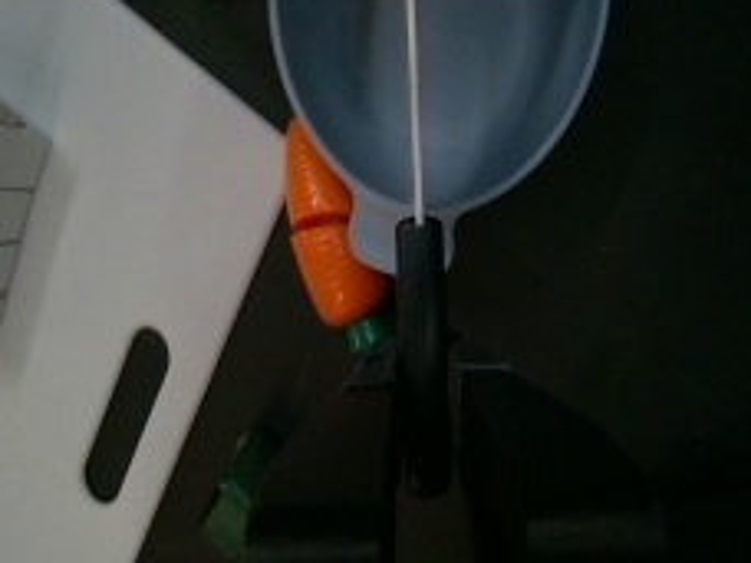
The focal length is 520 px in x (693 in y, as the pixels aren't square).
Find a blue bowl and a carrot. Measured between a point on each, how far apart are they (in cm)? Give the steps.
Blue bowl: pixel (502, 27), depth: about 22.4 cm
Carrot: pixel (327, 251), depth: about 22.1 cm
Gap across the image: about 10.5 cm
Depth gap = 22.4 - 22.1 = 0.3 cm
Distance = sqrt(gap across the image^2 + depth gap^2) = sqrt(10.5^2 + 0.3^2) = 10.5 cm
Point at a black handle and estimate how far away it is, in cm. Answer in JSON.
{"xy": [413, 344], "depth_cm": 12.0}
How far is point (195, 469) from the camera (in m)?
0.27
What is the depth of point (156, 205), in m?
0.25
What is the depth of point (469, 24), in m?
0.23
